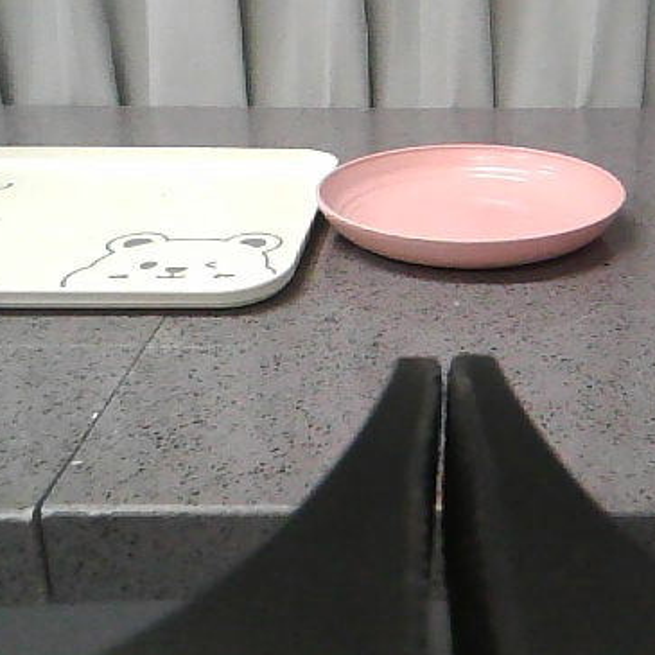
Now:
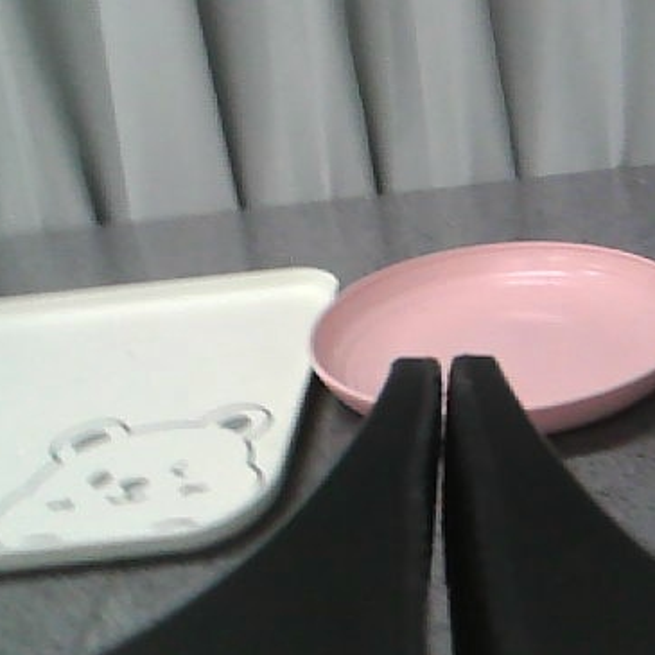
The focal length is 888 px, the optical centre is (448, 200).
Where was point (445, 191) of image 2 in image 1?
[430, 111]
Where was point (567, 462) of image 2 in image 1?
[506, 285]
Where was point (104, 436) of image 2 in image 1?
[149, 241]
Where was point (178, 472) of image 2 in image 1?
[210, 266]
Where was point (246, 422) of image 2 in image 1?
[262, 242]
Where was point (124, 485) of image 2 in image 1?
[168, 269]
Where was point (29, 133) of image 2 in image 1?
[69, 16]
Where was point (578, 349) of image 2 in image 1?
[526, 220]
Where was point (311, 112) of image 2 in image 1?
[320, 27]
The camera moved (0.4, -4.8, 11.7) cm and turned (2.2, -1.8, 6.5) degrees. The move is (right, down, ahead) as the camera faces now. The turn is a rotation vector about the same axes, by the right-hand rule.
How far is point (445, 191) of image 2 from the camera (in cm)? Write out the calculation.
Same point in image 1: (430, 111)
Lens distortion: small
With the camera's turn undone = (430, 111) rotated by (-2.2, 1.8, -6.5) degrees = (450, 146)
Shift in y = 146 - 191 = -45 px
Pixels from centre = 146 - 200 = -54 px
Depth = (focal length * move down - pixels from centre * move ahead) / shift = (888 * (-4.8) - (-54) * 11.7) / (-45) = (-4262.4 - (-631.8)) / (-45) = -3630.6 / (-45) = 80.7 cm
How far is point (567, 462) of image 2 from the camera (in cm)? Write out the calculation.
Same point in image 1: (506, 285)
Lens distortion: small
With the camera's turn undone = (506, 285) rotated by (-2.2, 1.8, -6.5) degrees = (546, 311)
Shift in y = 311 - 462 = -151 px
Pixels from centre = 311 - 200 = 111 px
Depth = (focal length * move down - pixels from centre * move ahead) / shift = (888 * (-4.8) - 111 * 11.7) / (-151) = (-4262.4 - 1298.7) / (-151) = -5561.1 / (-151) = 36.8 cm
